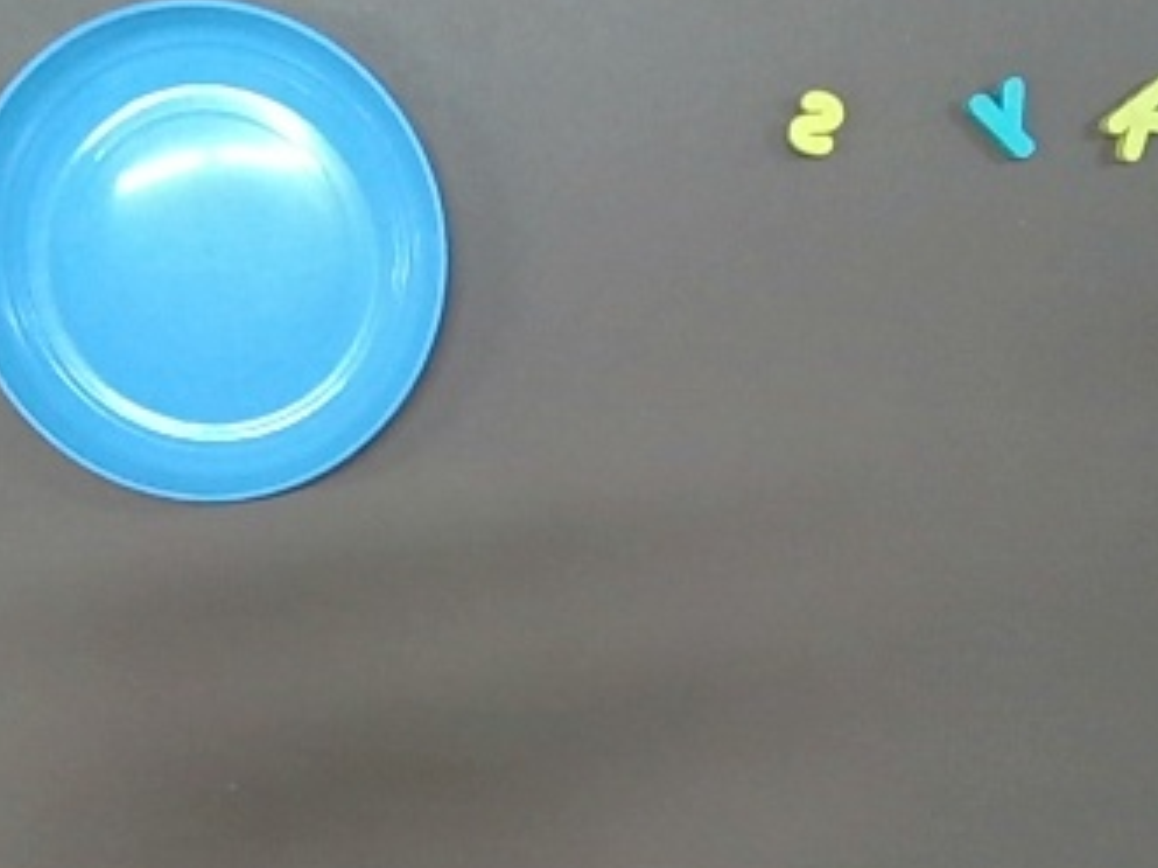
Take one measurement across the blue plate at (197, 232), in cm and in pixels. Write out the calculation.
True size ≈ 19.7 cm
Opposite edges: (202, 1), (202, 498)
Apparent size = 498 − 1 = 497 px
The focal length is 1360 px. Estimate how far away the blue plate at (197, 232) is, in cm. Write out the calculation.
Depth = focal length × true size ÷ apparent size = 1360 × 19.7 ÷ 497 = 53.9 cm
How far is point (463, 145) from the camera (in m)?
0.561
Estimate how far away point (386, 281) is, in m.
0.564
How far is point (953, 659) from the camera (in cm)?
62.5
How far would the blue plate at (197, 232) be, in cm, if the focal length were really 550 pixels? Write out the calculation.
Depth = focal length × true size ÷ apparent size = 550 × 19.7 ÷ 497 = 21.8 cm
